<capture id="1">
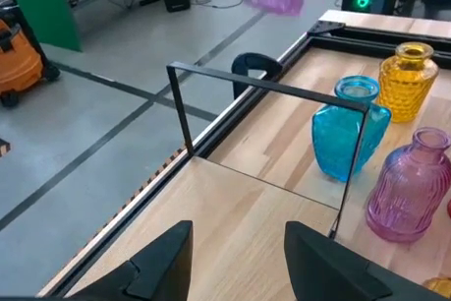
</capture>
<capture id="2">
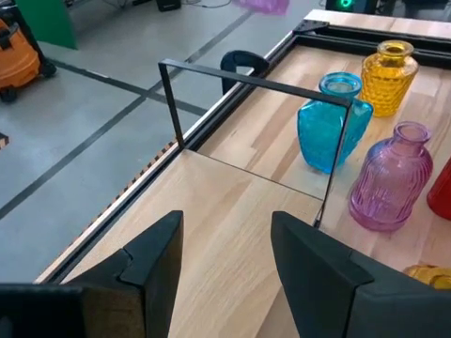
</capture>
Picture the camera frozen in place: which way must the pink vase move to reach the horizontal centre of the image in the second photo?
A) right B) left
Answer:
B
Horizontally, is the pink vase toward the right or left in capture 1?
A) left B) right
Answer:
B
